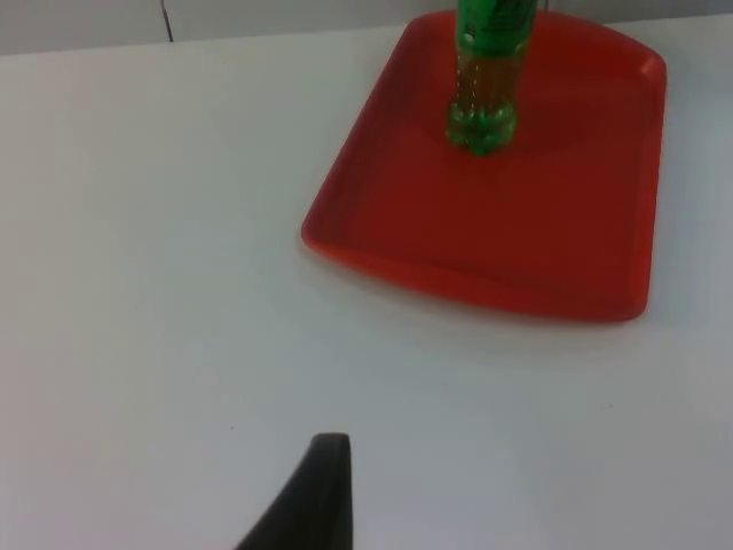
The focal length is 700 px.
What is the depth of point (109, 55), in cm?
70.6
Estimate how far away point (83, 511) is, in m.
0.408
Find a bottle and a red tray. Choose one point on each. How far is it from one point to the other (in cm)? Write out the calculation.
Bottle: at (493, 28), depth ~ 51.1 cm
Red tray: at (538, 228), depth ~ 55.0 cm
Gap in the image plane ~ 14.8 cm
Depth gap = 55.0 - 51.1 = 3.9 cm
Straight-line distance = sqrt(gap in the image plane**2 + depth gap**2) = sqrt(14.8**2 + 3.9**2) = 15.3 cm
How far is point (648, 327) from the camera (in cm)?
49.5
